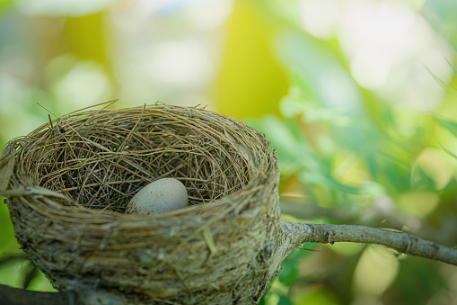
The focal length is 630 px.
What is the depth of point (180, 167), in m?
0.203
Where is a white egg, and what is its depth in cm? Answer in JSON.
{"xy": [159, 197], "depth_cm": 18.3}
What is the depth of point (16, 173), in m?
0.163
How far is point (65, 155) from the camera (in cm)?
19.0
